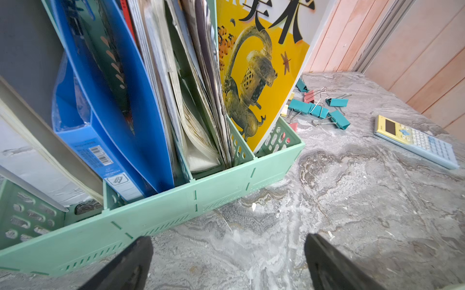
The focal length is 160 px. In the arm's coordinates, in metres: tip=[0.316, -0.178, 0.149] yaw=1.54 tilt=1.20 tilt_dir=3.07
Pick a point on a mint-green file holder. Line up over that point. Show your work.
Mint-green file holder: at (201, 198)
Going straight down, the gripper lands at: (216, 272)
Offset right in the picture ≈ -0.024 m
Offset up in the picture ≈ 0.064 m
Picture right, in the arm's axes = (cos(yaw), sin(yaw)) = (cos(1.54), sin(1.54)) = (0.031, 1.000)
Picture up, in the arm's axes = (-sin(yaw), cos(yaw)) = (-1.000, 0.031)
Move = offset right · picture right + offset up · picture up = -0.024 · (0.031, 1.000) + 0.064 · (-1.000, 0.031) = (-0.065, -0.022) m
Target = tip + move = (0.316, -0.178) + (-0.065, -0.022) = (0.251, -0.200) m
Length of the move = √((-0.065)² + (-0.022)²) = 0.069 m
Already lined up (within 0.02 m)? 0.069 ≥ 0.02, so no
